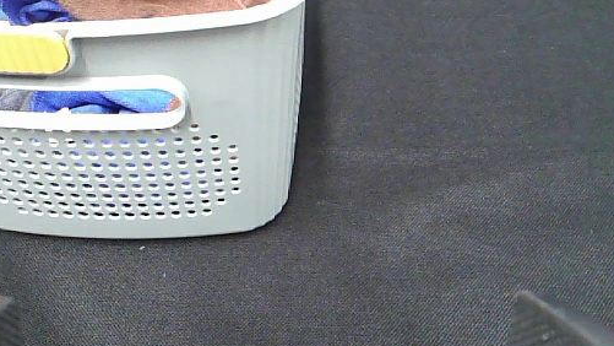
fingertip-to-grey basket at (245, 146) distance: 24.7 centimetres
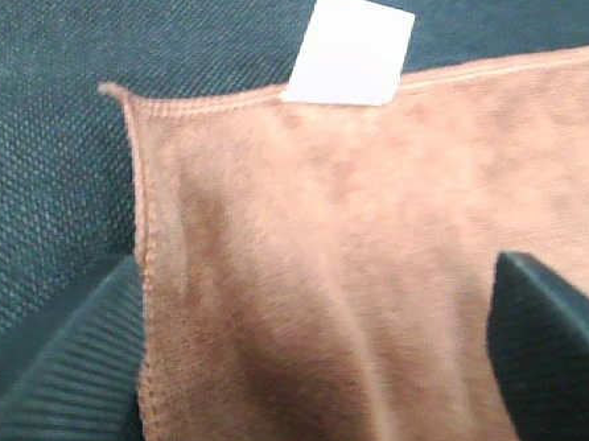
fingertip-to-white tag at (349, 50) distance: 9.9 centimetres
